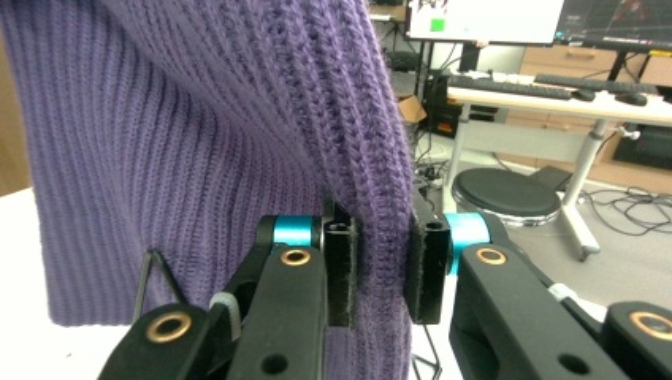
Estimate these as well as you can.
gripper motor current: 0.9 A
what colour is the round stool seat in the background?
The stool seat is black.
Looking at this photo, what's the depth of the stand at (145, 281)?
About 155 mm
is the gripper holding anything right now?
Yes, a piece of purple knit material is pinched between its jaws.
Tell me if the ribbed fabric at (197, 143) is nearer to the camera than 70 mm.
No
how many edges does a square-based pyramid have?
8 edges
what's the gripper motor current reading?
The gripper motor current is 0.9 A.
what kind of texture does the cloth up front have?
It has a ribbed knit texture with raised parallel lines.
